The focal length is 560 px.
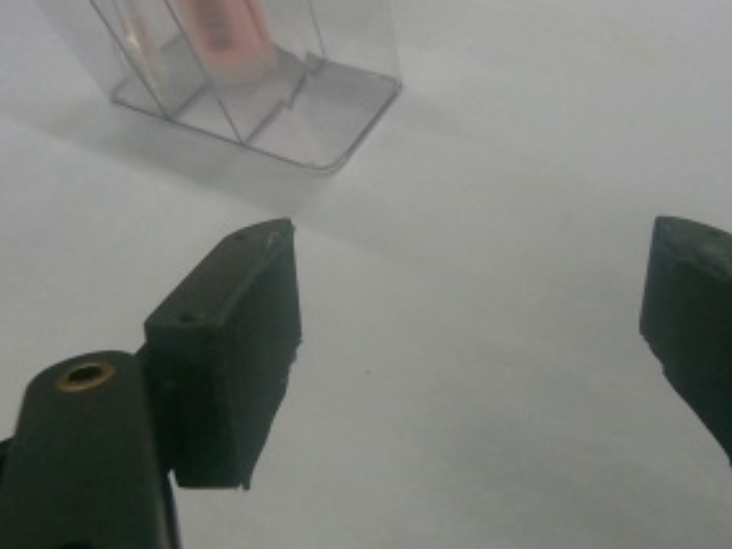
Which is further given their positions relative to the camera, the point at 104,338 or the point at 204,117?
the point at 204,117

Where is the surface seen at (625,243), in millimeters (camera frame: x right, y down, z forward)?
(84, -10, 173)

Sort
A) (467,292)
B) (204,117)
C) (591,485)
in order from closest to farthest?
1. (591,485)
2. (467,292)
3. (204,117)

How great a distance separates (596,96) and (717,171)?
55mm

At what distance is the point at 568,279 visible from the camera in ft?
0.557

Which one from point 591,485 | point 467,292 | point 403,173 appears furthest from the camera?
point 403,173

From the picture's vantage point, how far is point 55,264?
8.49 inches

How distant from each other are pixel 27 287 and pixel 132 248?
3.8 cm

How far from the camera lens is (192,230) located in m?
0.212

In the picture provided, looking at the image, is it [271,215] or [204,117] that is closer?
[271,215]

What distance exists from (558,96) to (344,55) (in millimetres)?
86

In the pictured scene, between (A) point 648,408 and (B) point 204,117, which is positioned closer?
(A) point 648,408

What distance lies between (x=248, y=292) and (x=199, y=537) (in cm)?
9.9

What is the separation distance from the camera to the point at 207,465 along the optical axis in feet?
0.253

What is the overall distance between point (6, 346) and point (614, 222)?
8.07 inches

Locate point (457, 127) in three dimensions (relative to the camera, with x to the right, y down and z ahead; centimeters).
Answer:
(3.6, -5.8, 21.5)

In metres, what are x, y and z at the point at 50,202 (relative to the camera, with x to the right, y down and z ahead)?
(-0.123, -0.029, 0.235)

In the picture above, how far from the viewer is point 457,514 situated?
5.54 inches

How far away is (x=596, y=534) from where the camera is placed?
0.430 feet

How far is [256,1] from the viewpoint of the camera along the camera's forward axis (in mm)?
155

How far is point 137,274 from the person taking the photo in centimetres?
20.5

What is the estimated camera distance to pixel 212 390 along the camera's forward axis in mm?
73

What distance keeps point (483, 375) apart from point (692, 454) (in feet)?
0.189
